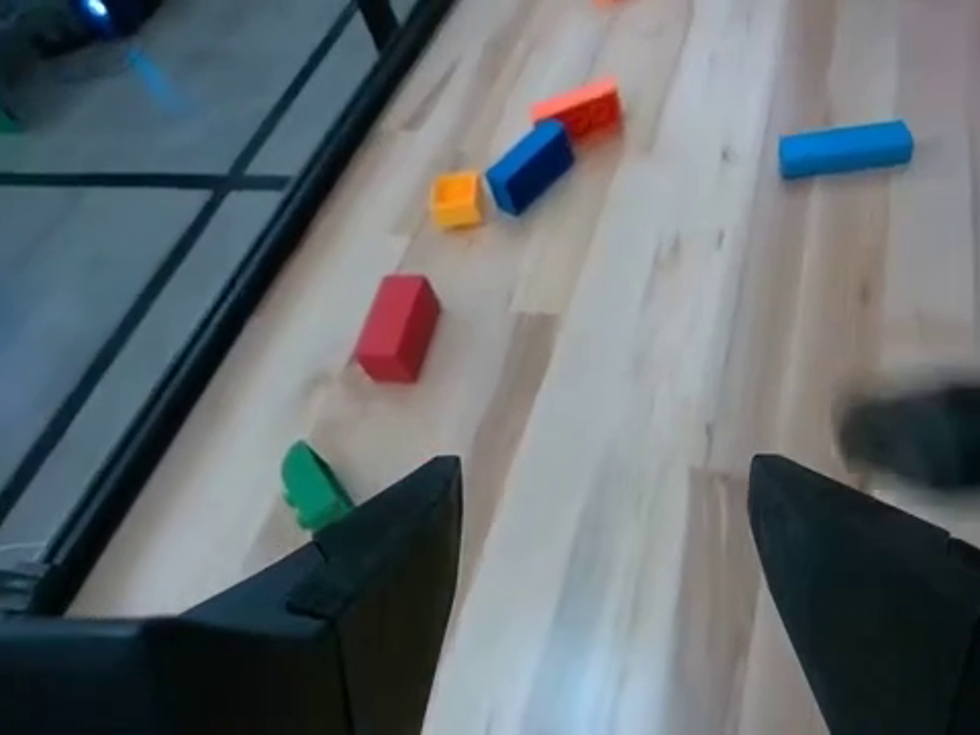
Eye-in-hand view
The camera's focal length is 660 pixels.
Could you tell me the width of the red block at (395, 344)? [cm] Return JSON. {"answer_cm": 4.0}
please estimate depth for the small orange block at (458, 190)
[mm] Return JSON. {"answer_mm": 457}
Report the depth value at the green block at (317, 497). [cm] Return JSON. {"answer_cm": 33.3}
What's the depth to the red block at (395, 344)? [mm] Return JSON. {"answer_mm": 381}
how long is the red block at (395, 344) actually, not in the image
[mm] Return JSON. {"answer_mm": 67}
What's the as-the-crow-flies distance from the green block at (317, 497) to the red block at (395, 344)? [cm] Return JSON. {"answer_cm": 9.7}
